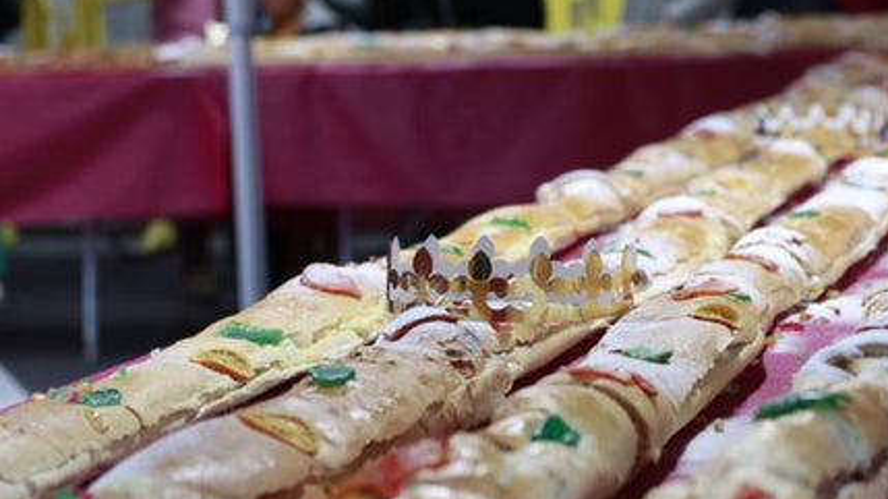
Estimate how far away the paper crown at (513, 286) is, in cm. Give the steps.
Opposite edges: (386, 273), (637, 282)
Real size ≈ 26.7 cm
Apparent size = √((637 - 386)² + (282 - 273)²) = 251 px
Focal length ≈ 1710 px
Depth = focal length × real size / apparent size = 1710 × 26.7 / 251 = 181.9 cm
